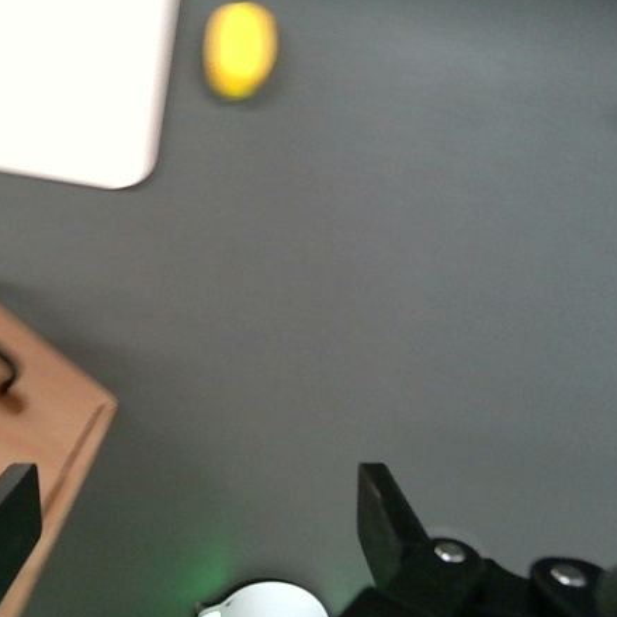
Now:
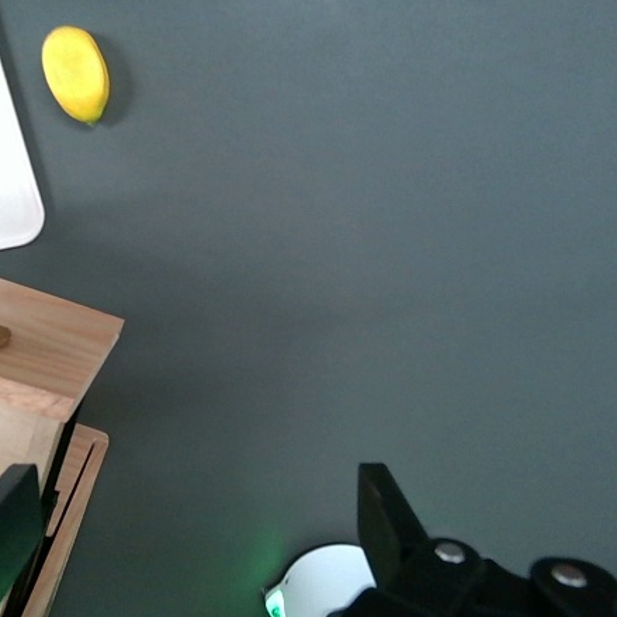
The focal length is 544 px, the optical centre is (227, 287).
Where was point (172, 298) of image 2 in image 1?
[233, 293]
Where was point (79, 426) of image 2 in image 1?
[89, 379]
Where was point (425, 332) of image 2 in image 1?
[449, 409]
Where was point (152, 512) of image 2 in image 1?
[124, 493]
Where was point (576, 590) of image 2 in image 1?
on the gripper
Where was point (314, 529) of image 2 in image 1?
[267, 559]
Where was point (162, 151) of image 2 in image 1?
[283, 152]
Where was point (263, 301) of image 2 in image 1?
[316, 327]
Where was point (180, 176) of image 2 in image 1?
[290, 182]
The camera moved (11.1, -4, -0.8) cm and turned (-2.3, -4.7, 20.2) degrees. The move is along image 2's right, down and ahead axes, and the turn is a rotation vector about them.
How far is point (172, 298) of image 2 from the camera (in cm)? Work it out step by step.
In image 1: (233, 293)
Lens distortion: small
Without the rotation = (233, 293) rotated by (2.3, 4.7, -20.2) degrees = (275, 261)
Shift in x = 275 - 172 = 103 px
Pixels from centre = 275 - 227 = 48 px
Depth = (focal length * move right - pixels from centre * move ahead) / shift = (544 * 11.1 - 48 * (-0.8)) / 103 = (6038.4 - (-38.4)) / 103 = 6076.8 / 103 = 59.0 cm
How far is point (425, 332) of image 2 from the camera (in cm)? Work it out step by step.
In image 1: (449, 409)
Lens distortion: small
Without the rotation = (449, 409) rotated by (2.3, 4.7, -20.2) degrees = (527, 296)
Shift in x = 527 - 425 = 102 px
Pixels from centre = 527 - 227 = 300 px
Depth = (focal length * move right - pixels from centre * move ahead) / shift = (544 * 11.1 - 300 * (-0.8)) / 102 = (6038.4 - (-240)) / 102 = 6278.4 / 102 = 61.6 cm
